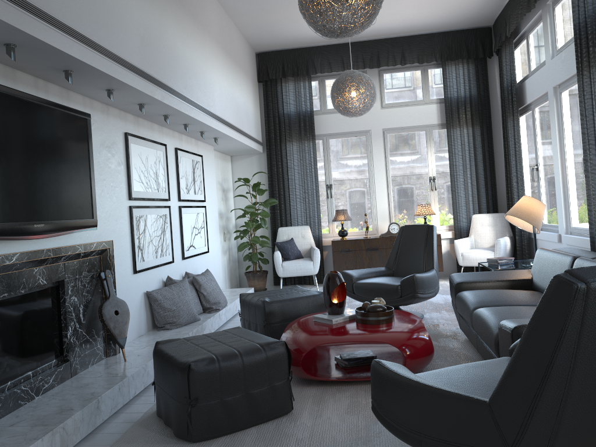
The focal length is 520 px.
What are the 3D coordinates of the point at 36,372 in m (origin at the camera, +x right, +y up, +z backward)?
(-1.40, -0.91, -2.76)

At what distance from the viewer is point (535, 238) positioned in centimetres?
448

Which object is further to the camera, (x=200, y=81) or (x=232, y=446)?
(x=200, y=81)

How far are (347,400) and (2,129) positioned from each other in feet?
7.19

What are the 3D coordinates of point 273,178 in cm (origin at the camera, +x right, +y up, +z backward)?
(-35, 34, -727)

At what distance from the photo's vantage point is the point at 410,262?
15.9ft

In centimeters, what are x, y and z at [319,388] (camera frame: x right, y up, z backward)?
(12, -107, -296)

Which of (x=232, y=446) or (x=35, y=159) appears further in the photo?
(x=35, y=159)

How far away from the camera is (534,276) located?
3.80m

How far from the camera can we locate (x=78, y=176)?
3062 mm

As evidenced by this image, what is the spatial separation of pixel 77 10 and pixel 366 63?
486 centimetres

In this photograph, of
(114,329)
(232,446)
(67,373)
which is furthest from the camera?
(114,329)

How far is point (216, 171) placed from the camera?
263 inches

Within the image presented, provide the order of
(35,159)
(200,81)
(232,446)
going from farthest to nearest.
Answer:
(200,81)
(35,159)
(232,446)

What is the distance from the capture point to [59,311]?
118 inches

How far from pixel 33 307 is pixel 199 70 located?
2.64m

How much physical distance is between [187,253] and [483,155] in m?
4.11

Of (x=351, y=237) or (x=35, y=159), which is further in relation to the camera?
(x=351, y=237)

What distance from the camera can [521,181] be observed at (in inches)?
239

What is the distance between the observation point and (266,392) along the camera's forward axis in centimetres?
253

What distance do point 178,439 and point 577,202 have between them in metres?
4.23

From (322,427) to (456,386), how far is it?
846 millimetres

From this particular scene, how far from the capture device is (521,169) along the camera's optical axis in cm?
607
